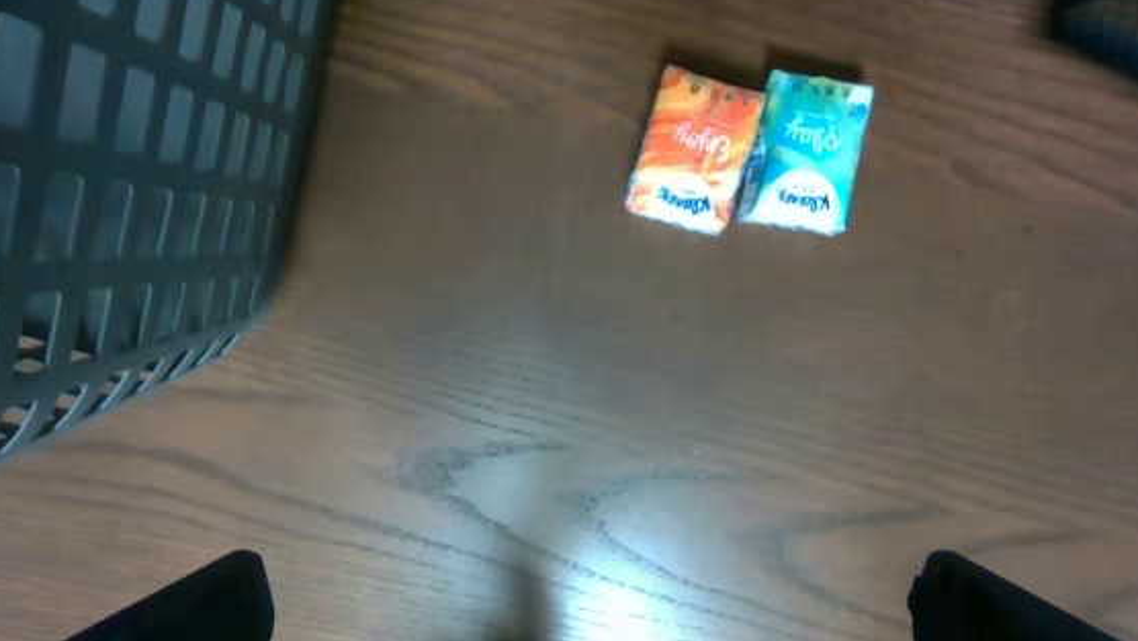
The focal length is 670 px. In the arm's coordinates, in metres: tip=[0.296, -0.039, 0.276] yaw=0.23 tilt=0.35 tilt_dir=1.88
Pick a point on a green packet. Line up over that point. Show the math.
Green packet: at (805, 158)
Going straight down, the gripper lands at: (596, 362)
Error right in the picture ≈ 0.102 m
Error up in the picture ≈ 0.108 m
Picture right, in the arm's axes = (cos(yaw), sin(yaw)) = (cos(0.23), sin(0.23)) = (0.974, 0.228)
Picture up, in the arm's axes = (-sin(yaw), cos(yaw)) = (-0.228, 0.974)
Move = error right × picture right + error up × picture up = 0.102 × (0.974, 0.228) + 0.108 × (-0.228, 0.974) = (0.075, 0.128) m
New position = tip + move = (0.296, -0.039) + (0.075, 0.128) = (0.371, 0.089) m
Length of the move = √(0.075² + 0.128²) = 0.148 m
Lined up before the move (within 0.02 m)? 0.148 ≥ 0.02, so no
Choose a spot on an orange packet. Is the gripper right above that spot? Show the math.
Orange packet: at (705, 121)
Going straight down, the gripper lands at: (596, 362)
Error right in the picture ≈ 0.053 m
Error up in the picture ≈ 0.126 m
Picture right, in the arm's axes = (cos(yaw), sin(yaw)) = (cos(0.23), sin(0.23)) = (0.974, 0.228)
Picture up, in the arm's axes = (-sin(yaw), cos(yaw)) = (-0.228, 0.974)
Move = error right × picture right + error up × picture up = 0.053 × (0.974, 0.228) + 0.126 × (-0.228, 0.974) = (0.023, 0.135) m
New position = tip + move = (0.296, -0.039) + (0.023, 0.135) = (0.319, 0.096) m
Length of the move = √(0.023² + 0.135²) = 0.137 m
Lined up (within 0.02 m)? 0.137 ≥ 0.02, so no
